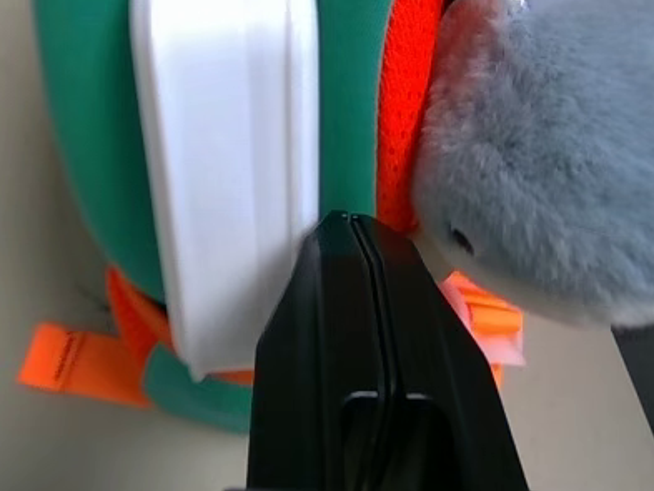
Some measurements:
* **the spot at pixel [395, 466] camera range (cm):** 9
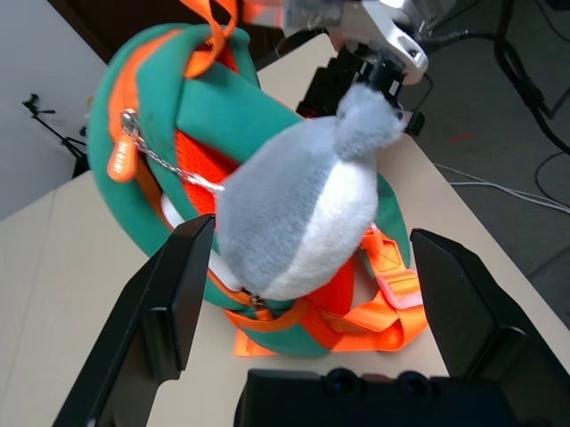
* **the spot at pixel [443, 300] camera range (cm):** 10
